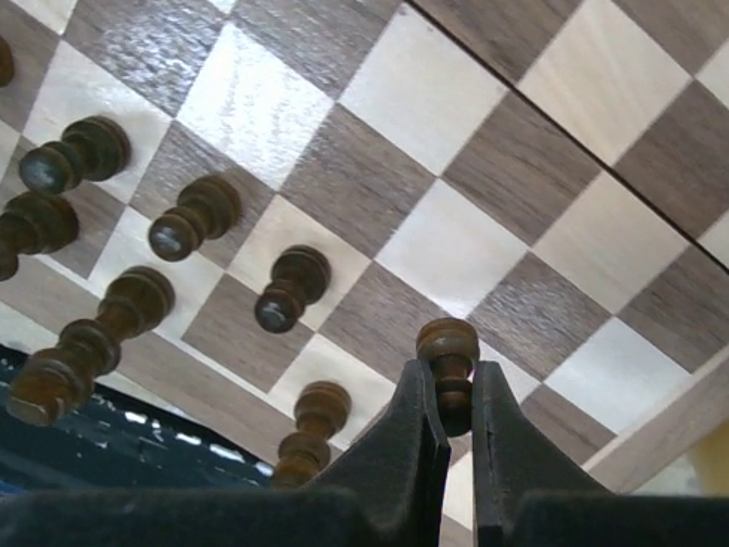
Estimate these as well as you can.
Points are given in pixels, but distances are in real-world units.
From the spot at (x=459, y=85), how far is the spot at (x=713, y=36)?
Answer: 5.8 cm
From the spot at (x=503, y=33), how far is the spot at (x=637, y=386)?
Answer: 10.5 cm
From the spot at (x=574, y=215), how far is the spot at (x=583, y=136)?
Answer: 2.0 cm
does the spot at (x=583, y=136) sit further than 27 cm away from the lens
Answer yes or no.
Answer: no
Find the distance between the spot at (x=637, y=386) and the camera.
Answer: 17.8 cm
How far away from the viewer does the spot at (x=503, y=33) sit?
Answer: 14.7 cm
